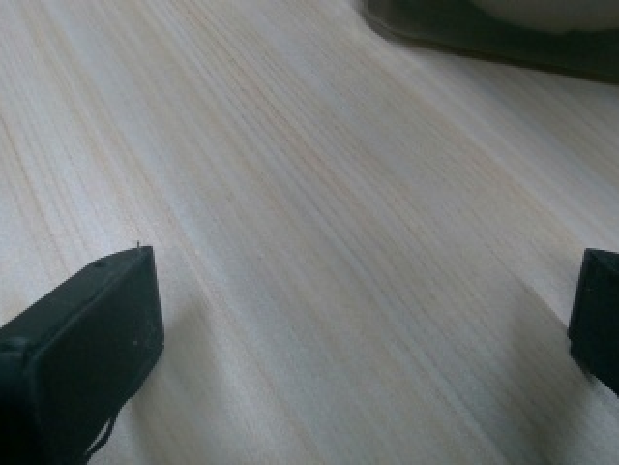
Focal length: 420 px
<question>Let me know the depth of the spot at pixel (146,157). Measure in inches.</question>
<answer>approximately 4.8 in</answer>
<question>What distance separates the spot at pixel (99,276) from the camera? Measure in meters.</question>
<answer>approximately 0.071 m</answer>
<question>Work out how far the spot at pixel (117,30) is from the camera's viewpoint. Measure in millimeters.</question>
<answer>approximately 147 mm</answer>
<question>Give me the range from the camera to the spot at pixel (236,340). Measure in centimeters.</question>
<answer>approximately 9.7 cm</answer>
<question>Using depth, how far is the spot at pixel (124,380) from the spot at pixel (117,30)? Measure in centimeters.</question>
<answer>approximately 12.6 cm</answer>
